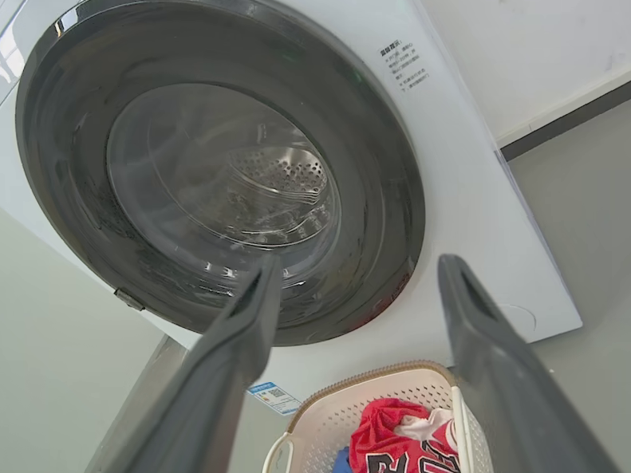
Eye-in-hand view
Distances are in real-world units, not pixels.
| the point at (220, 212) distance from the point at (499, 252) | 38 cm |
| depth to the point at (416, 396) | 59 cm |
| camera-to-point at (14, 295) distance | 116 cm |
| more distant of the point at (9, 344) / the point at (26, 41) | the point at (9, 344) |
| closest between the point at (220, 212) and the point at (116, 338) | the point at (220, 212) |
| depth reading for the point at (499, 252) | 48 cm |
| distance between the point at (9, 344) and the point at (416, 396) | 110 cm |
